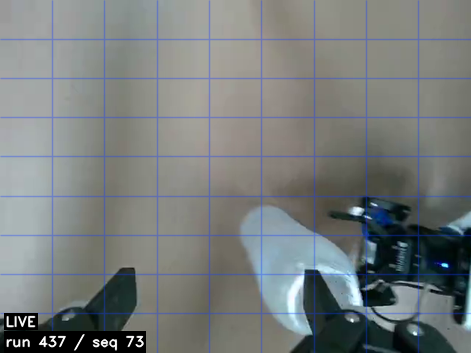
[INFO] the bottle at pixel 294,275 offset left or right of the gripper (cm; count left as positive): -5.7
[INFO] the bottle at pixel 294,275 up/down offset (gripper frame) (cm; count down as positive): 4.3
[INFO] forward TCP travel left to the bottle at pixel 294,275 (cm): 8.7
